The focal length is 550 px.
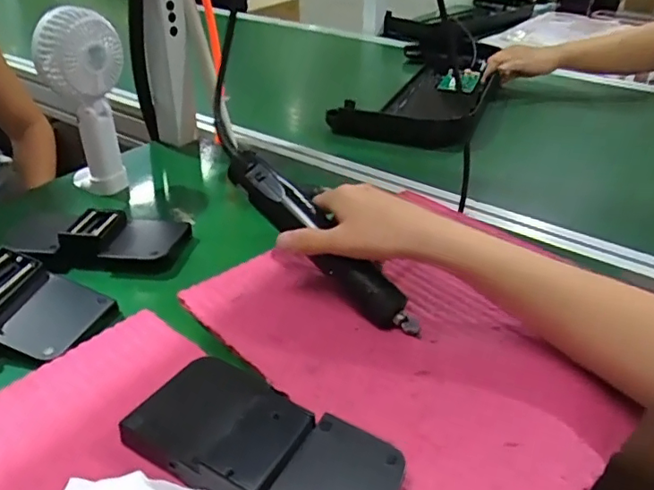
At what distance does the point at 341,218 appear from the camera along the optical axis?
1.425ft

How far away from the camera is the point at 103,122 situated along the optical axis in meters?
0.59

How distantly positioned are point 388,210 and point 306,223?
74 mm

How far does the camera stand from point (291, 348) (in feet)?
1.38

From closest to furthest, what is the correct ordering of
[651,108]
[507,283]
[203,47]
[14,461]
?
[14,461], [507,283], [203,47], [651,108]

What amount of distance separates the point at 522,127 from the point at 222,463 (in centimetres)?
71.9

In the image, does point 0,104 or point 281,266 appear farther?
point 0,104

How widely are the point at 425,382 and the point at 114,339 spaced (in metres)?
0.23

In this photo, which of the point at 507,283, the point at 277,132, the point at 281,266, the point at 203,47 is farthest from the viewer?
the point at 277,132

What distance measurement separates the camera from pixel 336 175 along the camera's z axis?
699 mm

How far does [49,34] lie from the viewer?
20.61 inches

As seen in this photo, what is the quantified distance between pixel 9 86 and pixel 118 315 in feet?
1.91

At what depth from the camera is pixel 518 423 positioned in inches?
14.20

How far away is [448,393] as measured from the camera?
1.251ft

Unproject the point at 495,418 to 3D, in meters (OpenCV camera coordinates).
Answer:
(0.111, 0.115, 0.363)

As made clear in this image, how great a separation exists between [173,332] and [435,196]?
351 millimetres

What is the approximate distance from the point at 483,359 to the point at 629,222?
72.3cm

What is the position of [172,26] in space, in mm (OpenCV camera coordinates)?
(-189, -267, 673)

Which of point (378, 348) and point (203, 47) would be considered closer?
point (378, 348)

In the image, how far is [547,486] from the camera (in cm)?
32.5

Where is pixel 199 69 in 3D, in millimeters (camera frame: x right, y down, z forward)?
(-168, -231, 724)

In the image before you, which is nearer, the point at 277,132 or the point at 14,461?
the point at 14,461

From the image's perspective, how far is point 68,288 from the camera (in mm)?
447
